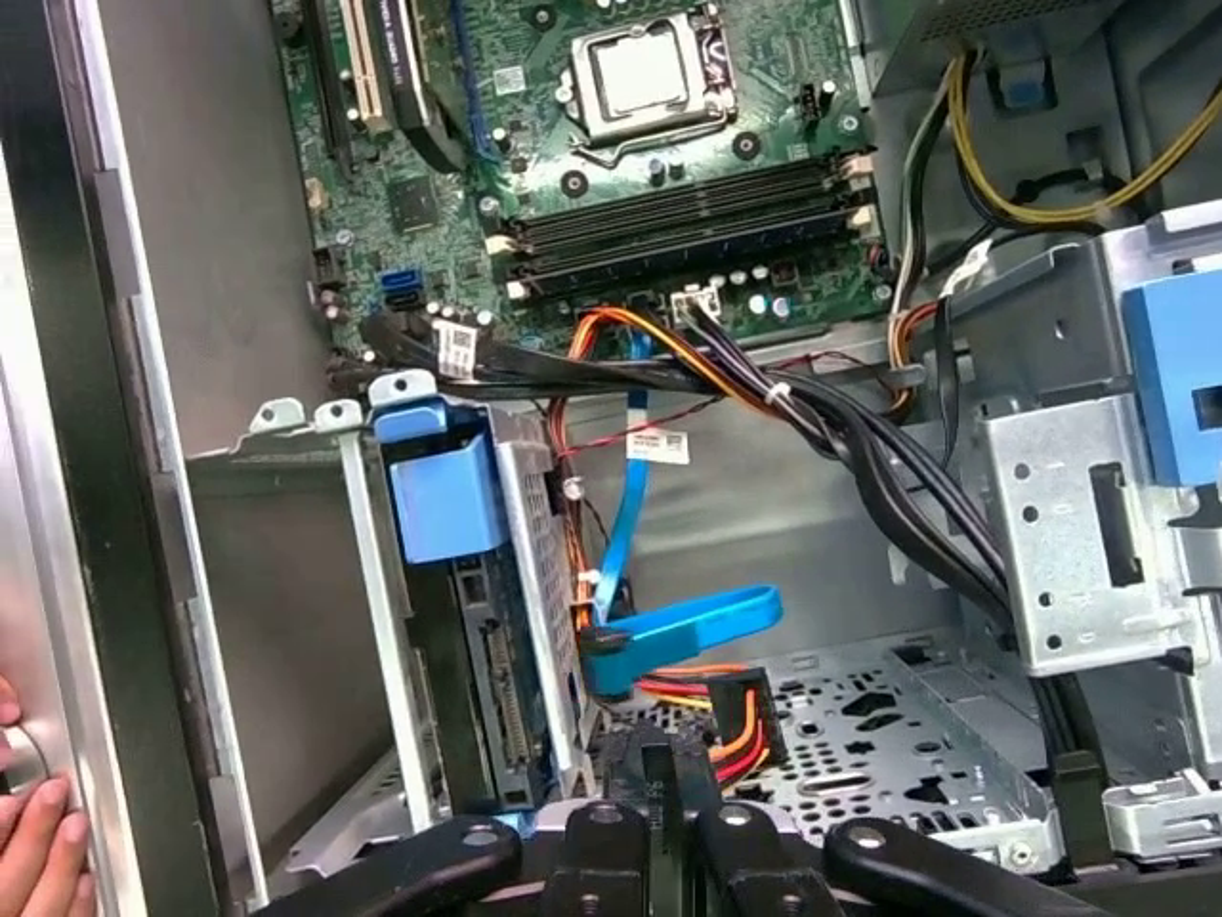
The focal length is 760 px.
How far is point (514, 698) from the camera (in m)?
0.197
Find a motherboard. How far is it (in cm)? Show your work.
Position in the image: (520, 163)
Edges: (303, 177), (868, 167)
Apparent size = sqrt((868 - 303)^2 + (177 - 167)^2) = 565 px
Physical size ≈ 24.1 cm
Distance from the camera = focal length * physical size / apparent size = 760 * 24.1 / 565 = 32.4 cm
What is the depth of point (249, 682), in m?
0.230
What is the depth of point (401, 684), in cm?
19.4
